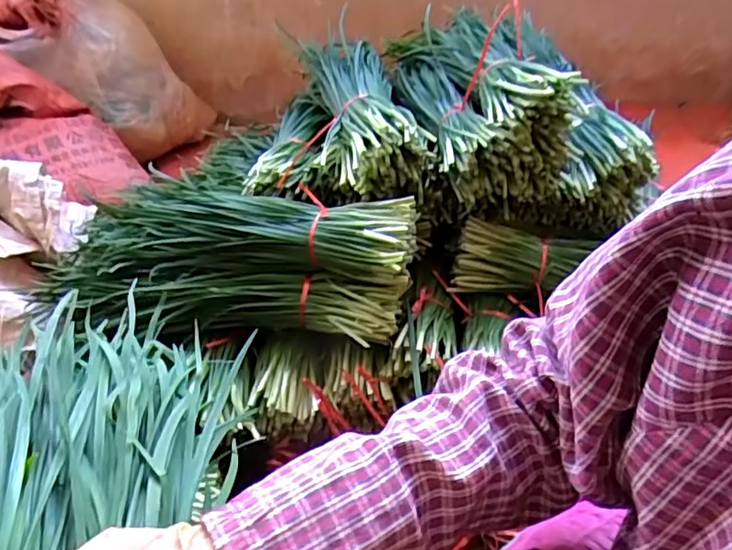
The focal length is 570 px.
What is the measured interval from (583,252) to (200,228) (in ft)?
1.700

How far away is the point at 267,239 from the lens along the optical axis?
71.5 centimetres

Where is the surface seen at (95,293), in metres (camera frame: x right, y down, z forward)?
(-0.360, 0.024, 0.753)

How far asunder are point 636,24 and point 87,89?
136.9 centimetres

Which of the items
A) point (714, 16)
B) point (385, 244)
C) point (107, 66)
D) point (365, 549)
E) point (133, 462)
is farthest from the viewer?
point (714, 16)

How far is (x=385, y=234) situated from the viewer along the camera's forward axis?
0.681 metres

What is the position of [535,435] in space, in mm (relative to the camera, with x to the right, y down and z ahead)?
(95, 89, 315)

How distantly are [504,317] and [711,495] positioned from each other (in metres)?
0.549

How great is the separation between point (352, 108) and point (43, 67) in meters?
0.866

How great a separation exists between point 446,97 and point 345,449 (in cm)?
62.3

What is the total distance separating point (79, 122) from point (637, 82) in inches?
57.60

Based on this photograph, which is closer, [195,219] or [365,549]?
[365,549]

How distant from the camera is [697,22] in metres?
1.493

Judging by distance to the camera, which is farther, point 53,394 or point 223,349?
point 223,349

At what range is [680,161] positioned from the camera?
1.724 meters

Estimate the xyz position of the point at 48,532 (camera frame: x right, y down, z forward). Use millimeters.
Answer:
(-182, 147, 323)

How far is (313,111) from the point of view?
921 millimetres

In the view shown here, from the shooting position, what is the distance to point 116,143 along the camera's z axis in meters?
1.229

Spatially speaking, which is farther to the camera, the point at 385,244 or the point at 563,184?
the point at 563,184

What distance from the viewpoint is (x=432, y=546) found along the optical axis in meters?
0.301

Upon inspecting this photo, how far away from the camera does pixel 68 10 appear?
125.8 cm

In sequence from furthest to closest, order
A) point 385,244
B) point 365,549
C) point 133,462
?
point 385,244 > point 133,462 > point 365,549

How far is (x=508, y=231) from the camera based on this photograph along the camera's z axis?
31.53 inches
